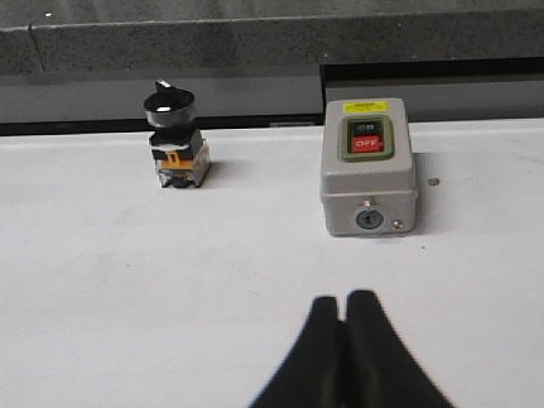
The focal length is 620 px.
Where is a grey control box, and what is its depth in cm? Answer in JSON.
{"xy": [367, 191], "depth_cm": 37.3}
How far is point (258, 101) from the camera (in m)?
0.524
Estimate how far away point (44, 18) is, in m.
0.499
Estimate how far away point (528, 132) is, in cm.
49.4
